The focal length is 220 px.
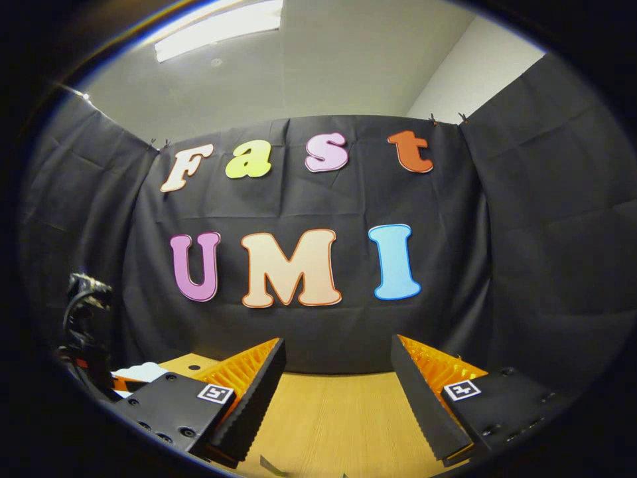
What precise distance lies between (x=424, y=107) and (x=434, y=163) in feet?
4.061

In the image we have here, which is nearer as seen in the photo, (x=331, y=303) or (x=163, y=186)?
(x=331, y=303)

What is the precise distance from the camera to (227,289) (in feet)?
2.401

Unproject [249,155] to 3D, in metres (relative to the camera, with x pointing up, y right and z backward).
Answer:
(0.452, -0.334, -0.905)

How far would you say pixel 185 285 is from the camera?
0.738 m

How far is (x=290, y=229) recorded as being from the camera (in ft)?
2.559

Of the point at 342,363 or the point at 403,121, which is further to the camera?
the point at 403,121

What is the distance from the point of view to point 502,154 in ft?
1.892

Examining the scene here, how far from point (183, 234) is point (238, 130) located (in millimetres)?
689

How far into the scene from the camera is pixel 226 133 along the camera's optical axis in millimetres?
979

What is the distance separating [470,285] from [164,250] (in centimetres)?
132.2

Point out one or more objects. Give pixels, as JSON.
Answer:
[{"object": "suitcase", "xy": [139, 372]}]

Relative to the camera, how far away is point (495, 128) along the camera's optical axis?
22.66 inches

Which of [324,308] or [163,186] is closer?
[324,308]

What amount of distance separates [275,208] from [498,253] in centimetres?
93.4

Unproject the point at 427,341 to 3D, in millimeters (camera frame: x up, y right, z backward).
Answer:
(-437, 401, -631)

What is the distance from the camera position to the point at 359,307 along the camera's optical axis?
0.685 metres

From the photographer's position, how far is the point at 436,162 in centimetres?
81.3
